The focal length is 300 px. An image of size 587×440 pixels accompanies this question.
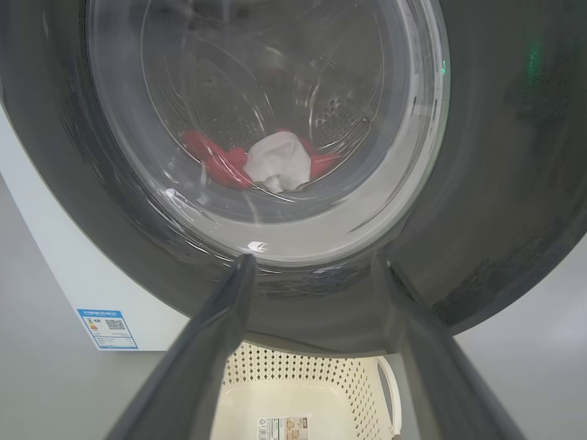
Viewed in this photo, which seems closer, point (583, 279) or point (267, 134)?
point (267, 134)

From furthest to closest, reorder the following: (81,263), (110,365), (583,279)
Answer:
(583,279)
(110,365)
(81,263)

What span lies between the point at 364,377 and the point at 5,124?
1.753 ft

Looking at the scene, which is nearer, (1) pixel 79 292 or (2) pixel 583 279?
(1) pixel 79 292

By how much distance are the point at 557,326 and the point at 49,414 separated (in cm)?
104.0

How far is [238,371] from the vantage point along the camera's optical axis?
494 millimetres

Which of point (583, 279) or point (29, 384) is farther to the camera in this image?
point (583, 279)

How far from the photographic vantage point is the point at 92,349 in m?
0.564

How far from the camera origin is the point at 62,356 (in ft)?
1.802

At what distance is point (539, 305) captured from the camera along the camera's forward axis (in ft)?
2.278

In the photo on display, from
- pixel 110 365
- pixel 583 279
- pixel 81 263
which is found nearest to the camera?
pixel 81 263

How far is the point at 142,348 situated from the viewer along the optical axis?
1.728ft

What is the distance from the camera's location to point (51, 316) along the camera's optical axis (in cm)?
62.0

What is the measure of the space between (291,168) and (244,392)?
1.249ft

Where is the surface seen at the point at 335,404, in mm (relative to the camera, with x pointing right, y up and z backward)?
(71, -314, -484)

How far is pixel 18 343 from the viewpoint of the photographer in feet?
1.857

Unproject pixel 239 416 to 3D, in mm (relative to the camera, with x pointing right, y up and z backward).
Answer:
(-86, -317, -466)

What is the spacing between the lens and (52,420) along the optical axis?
45.7 centimetres

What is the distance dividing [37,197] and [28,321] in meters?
0.421

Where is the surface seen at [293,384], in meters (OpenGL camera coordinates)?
(0.000, -0.290, -0.508)

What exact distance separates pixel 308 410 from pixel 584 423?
0.504 m

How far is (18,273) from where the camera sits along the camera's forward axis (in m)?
0.714

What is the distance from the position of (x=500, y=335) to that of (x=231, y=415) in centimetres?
58.9
